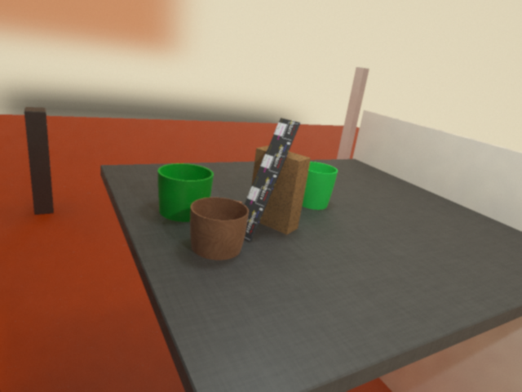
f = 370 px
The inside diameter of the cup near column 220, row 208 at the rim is 9 cm.
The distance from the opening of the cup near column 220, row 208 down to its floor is 7 cm.
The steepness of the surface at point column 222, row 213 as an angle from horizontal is 88 deg.
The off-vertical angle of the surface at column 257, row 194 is 28 deg.
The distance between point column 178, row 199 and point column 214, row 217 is 8 cm.
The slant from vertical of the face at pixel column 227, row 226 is 1 deg.
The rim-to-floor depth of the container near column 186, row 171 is 8 cm.
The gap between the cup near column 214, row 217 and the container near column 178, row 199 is 5 cm.
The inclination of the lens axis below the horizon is 21 deg.
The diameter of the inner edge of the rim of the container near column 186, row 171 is 10 cm.
